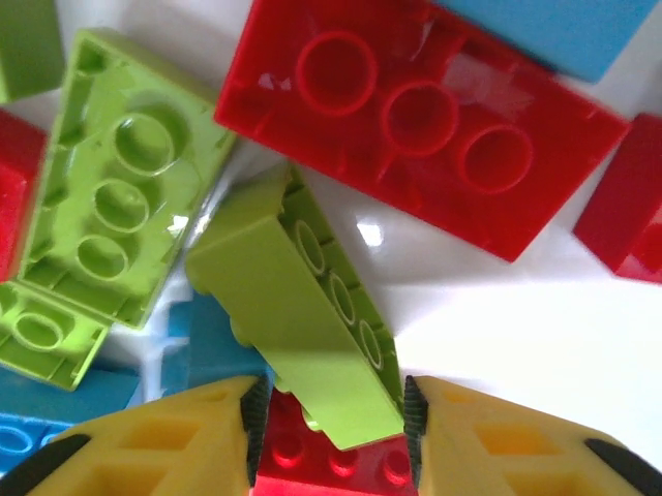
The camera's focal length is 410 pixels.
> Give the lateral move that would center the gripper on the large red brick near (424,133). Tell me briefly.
It comes to 15 mm to the right.
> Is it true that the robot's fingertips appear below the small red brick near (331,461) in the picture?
No.
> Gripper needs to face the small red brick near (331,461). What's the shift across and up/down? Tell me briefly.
Jog 1 mm to the left and 34 mm down.
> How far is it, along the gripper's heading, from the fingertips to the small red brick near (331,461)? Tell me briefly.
It's 7 mm.
